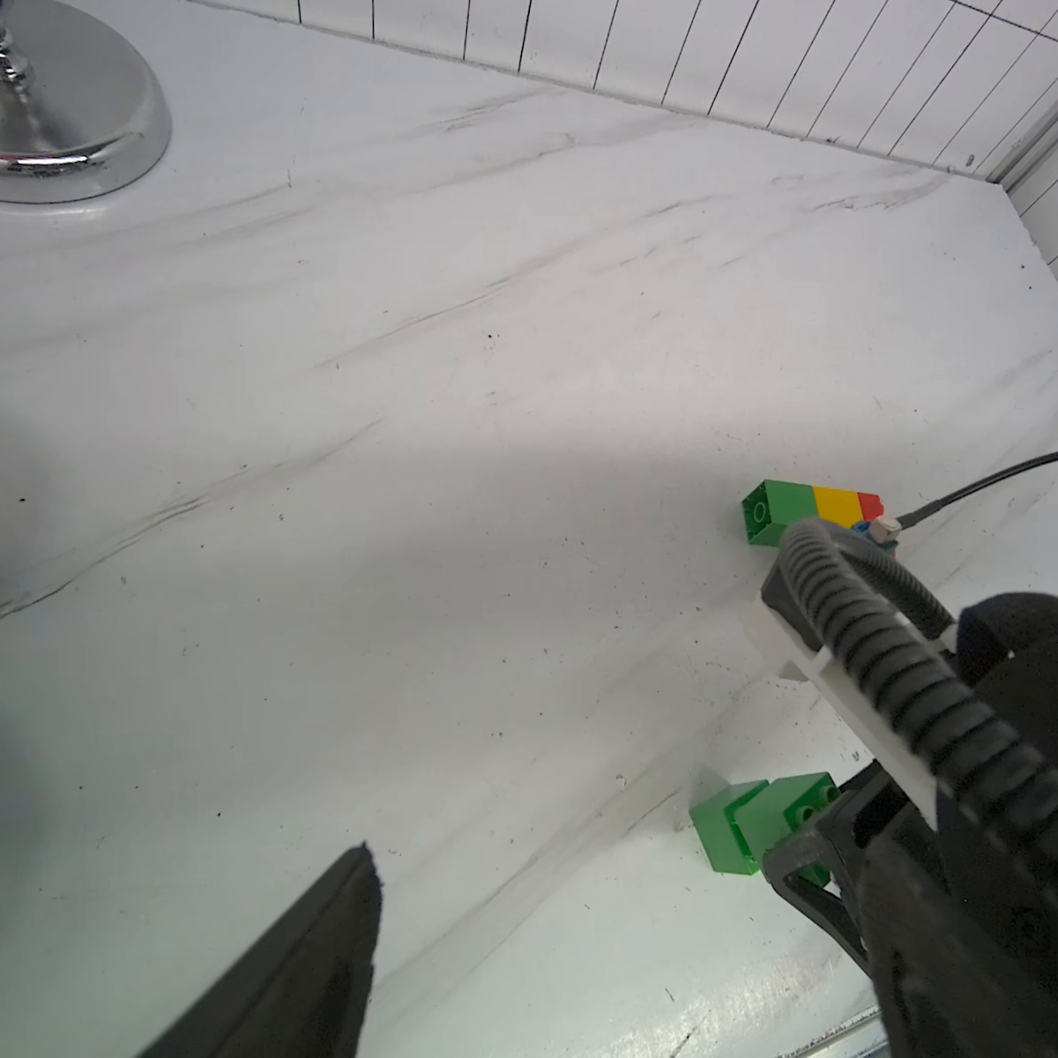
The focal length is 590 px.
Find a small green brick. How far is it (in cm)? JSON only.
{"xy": [781, 501], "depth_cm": 39.2}
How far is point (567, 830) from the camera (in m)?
0.302
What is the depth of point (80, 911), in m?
0.232
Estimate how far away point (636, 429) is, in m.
0.414
